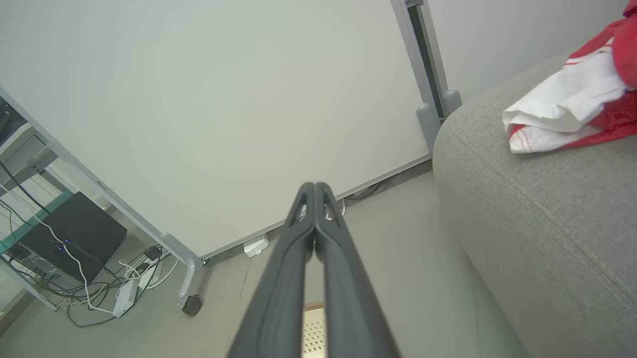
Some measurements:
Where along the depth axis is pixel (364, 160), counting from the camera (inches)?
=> Estimated at 29.3 inches.
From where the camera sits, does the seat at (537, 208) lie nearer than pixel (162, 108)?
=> Yes.
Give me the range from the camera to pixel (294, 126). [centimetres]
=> Depth: 67.9 centimetres.
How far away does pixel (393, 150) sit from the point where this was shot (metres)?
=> About 0.733 metres.
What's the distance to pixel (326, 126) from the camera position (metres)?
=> It's 0.682 metres away.
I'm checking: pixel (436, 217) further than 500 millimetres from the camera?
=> Yes.
